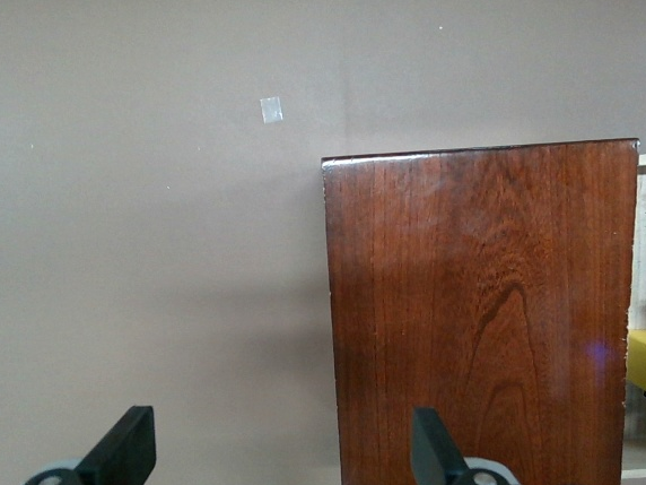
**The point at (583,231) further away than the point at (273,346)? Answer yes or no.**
no

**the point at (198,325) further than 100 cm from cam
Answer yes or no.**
no

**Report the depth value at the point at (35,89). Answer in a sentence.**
The camera sees the point at (35,89) at a depth of 54.6 cm.

